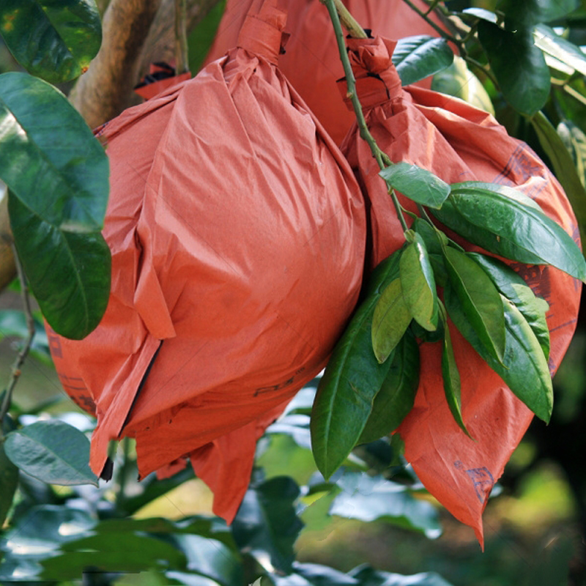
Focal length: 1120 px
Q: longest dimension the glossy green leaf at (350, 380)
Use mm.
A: 130 millimetres
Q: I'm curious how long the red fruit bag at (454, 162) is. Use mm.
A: 302 millimetres
